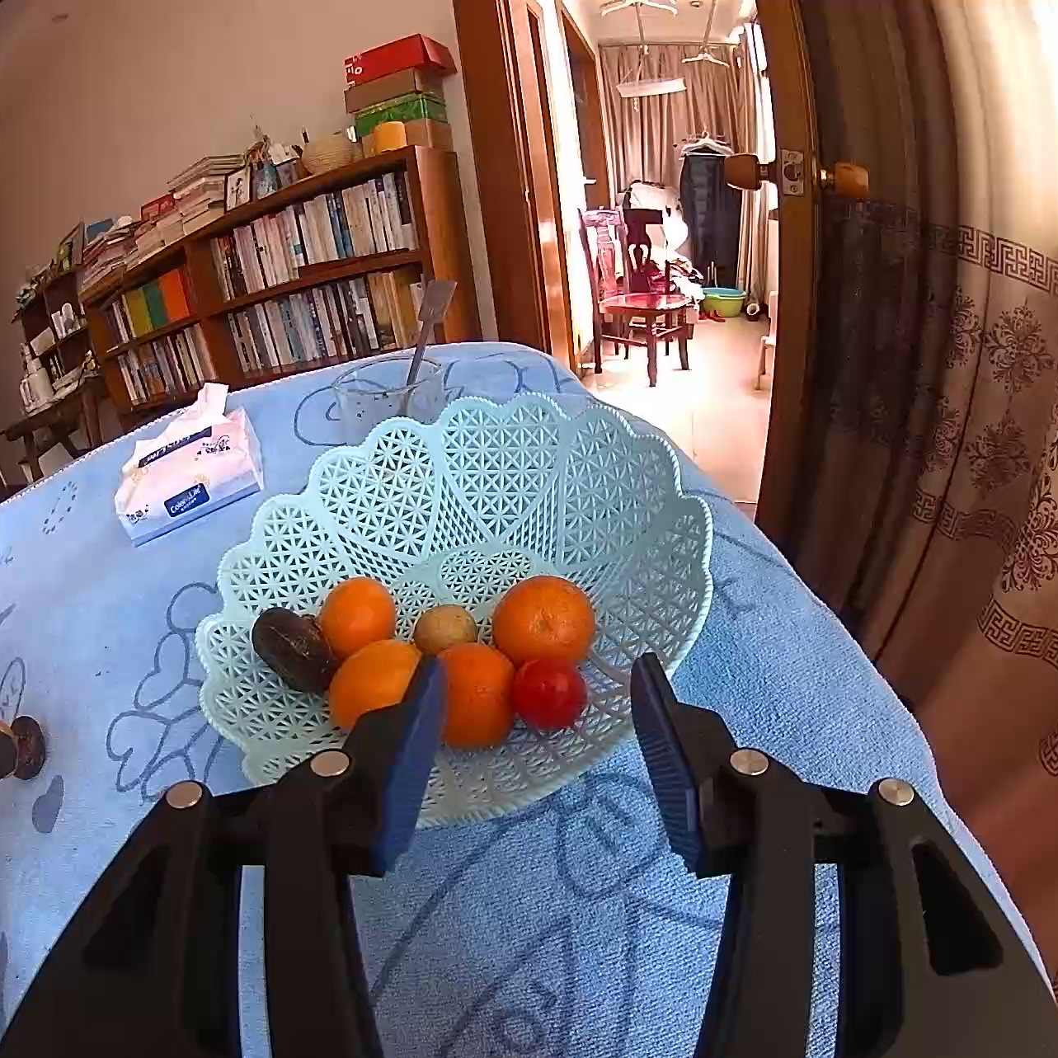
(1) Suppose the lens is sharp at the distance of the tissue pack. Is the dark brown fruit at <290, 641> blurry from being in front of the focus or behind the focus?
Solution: In front of the focus.
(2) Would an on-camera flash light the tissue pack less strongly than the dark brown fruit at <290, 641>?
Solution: Yes.
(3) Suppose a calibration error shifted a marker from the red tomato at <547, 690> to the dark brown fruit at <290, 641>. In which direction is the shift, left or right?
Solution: Left.
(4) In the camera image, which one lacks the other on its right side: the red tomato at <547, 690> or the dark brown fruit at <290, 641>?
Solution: The red tomato.
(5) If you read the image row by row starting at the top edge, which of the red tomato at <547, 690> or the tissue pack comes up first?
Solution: The tissue pack.
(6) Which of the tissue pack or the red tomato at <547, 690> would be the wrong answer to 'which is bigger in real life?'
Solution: The red tomato.
